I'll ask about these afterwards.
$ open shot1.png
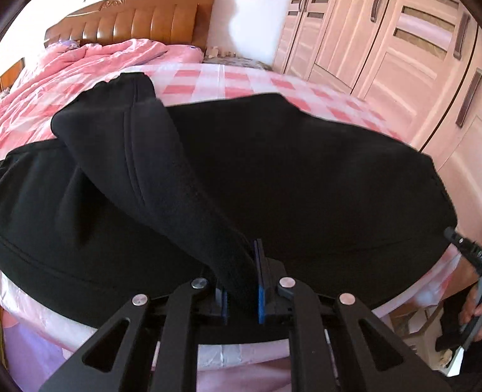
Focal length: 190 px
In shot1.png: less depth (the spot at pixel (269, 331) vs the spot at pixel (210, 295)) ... The spot at pixel (210, 295).
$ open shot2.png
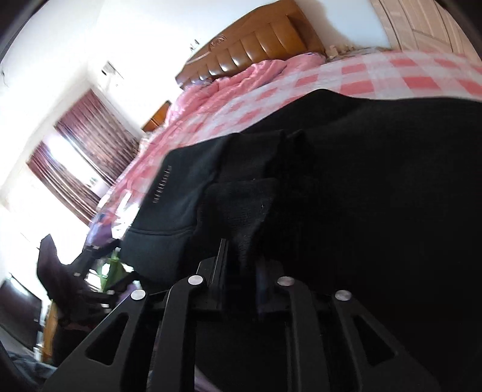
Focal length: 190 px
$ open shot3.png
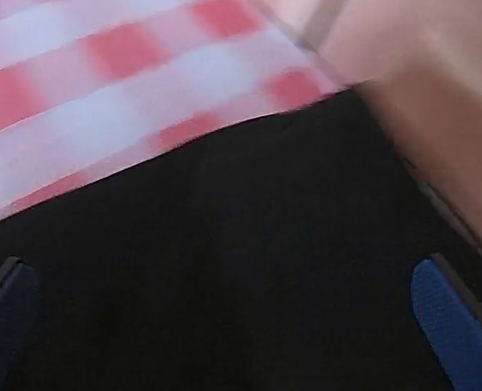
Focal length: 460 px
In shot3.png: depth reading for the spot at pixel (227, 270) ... 27.1 cm.
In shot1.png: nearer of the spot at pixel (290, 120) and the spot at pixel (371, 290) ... The spot at pixel (371, 290).
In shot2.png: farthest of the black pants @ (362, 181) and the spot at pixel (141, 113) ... The spot at pixel (141, 113).
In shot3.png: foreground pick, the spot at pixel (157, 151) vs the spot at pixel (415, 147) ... The spot at pixel (157, 151).
